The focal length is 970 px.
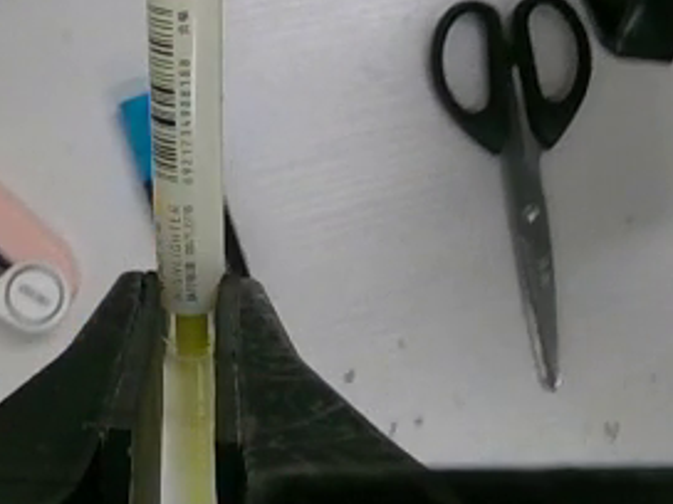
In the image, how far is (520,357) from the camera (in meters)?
0.399

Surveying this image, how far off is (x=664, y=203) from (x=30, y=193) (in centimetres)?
25.4

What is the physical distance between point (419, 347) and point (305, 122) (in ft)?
0.327

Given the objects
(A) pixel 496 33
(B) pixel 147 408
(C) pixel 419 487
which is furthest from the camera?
(A) pixel 496 33

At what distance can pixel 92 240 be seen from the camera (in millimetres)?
369

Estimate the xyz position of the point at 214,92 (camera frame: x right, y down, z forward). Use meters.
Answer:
(-0.017, -0.021, 0.128)

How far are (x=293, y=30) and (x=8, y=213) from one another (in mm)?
131

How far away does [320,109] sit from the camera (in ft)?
1.252

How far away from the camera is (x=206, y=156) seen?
13.1cm

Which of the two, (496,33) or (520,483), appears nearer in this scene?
(520,483)

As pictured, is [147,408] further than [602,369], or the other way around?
[602,369]

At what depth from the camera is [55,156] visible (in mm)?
365

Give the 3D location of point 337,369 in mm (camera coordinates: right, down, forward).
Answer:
(0, 46, 387)

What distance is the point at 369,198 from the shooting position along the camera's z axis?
38.6 centimetres

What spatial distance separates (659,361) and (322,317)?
139 mm

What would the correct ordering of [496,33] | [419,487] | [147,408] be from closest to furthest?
1. [419,487]
2. [147,408]
3. [496,33]

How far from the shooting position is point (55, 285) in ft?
1.123

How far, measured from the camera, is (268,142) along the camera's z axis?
0.379 m

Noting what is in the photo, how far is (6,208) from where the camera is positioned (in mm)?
342

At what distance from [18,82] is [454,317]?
7.65 inches

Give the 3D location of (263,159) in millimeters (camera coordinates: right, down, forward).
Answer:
(-29, -37, 379)

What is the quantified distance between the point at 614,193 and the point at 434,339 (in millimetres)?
94
